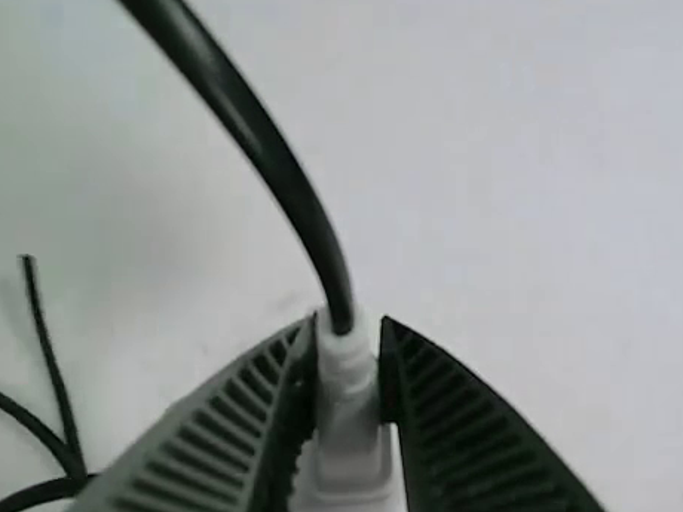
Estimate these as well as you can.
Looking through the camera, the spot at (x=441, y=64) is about 269 millimeters away.
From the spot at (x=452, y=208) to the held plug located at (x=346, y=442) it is 152 millimeters.
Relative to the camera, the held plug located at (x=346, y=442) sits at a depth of 123 millimeters.
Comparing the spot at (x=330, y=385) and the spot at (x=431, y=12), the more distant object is the spot at (x=431, y=12).
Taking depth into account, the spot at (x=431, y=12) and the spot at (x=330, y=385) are 202 millimeters apart.
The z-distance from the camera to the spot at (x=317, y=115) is 264 millimeters.
